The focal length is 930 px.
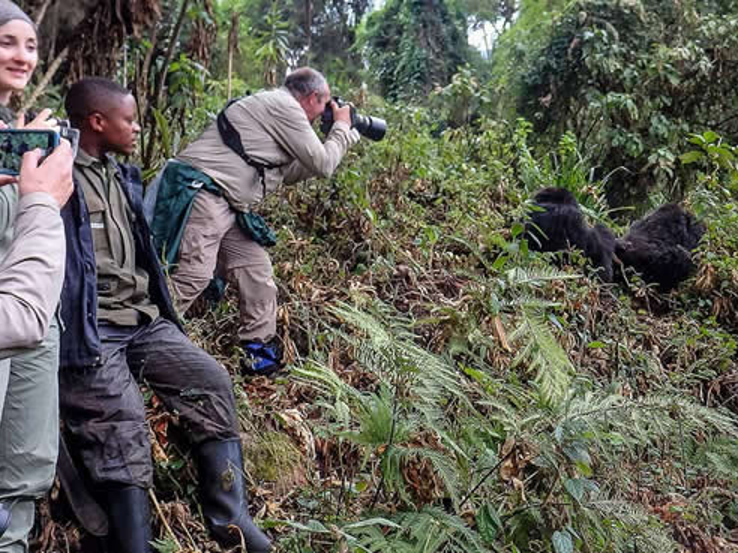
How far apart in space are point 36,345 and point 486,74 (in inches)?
844

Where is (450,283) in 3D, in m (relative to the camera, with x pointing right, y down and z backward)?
(0.49, 0.04, -5.51)

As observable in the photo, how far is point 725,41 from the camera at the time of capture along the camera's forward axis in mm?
10171

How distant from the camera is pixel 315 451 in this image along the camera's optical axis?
150 inches

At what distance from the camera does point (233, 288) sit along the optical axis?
16.1 ft

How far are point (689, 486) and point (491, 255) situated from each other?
2306mm

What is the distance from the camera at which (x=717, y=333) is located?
566 cm

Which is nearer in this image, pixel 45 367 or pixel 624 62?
pixel 45 367

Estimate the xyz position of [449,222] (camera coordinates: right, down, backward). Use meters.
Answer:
(0.56, -0.38, -6.52)

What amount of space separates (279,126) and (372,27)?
1701cm

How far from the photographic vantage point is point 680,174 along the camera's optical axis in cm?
972

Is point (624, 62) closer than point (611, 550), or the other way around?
point (611, 550)

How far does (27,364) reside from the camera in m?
2.67

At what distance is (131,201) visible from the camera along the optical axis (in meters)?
3.32

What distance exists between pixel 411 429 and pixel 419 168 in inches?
163

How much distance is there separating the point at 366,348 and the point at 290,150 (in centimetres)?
165

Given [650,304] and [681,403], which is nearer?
[681,403]

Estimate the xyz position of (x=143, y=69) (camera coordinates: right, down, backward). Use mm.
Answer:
(-1314, -1206, -5449)

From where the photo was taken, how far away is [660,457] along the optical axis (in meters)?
4.10

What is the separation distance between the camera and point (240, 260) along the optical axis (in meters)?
4.61

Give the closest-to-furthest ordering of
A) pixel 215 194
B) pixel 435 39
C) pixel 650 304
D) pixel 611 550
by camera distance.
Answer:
pixel 611 550, pixel 215 194, pixel 650 304, pixel 435 39

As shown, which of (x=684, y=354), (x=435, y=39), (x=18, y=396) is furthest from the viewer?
(x=435, y=39)

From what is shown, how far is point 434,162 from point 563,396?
14.1ft
